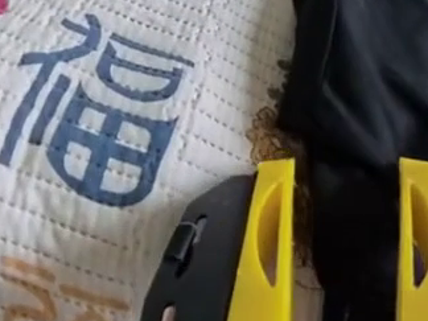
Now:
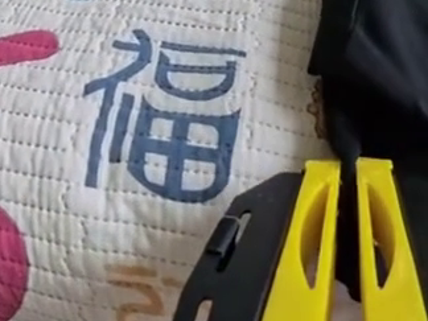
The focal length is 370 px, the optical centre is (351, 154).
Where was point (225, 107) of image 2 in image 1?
[162, 113]
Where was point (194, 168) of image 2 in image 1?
[118, 169]
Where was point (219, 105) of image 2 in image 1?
[157, 109]
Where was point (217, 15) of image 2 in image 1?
[173, 21]
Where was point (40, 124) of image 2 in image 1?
out of view
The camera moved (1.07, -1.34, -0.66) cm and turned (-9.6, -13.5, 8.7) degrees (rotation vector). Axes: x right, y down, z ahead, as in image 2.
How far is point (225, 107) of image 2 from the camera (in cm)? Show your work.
In image 1: (162, 113)
Lens distortion: too large to triangulate
Depth by eye: about 18.6 cm
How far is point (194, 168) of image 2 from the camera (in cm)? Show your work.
In image 1: (118, 169)
Lens distortion: too large to triangulate
Depth by eye: about 17.1 cm
